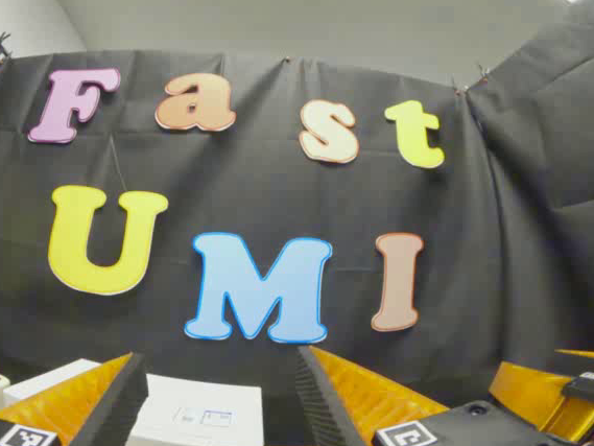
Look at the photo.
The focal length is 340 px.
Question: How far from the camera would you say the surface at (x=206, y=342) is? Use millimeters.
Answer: 786 mm.

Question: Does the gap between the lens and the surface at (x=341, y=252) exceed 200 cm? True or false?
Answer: False.

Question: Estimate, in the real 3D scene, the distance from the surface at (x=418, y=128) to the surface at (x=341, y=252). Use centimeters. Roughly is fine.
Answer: 62 cm.

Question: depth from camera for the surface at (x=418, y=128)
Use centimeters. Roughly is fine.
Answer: 115 cm.

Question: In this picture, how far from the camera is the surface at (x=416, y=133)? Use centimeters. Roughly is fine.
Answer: 114 cm.

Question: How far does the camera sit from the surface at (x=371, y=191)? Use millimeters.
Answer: 1011 mm.

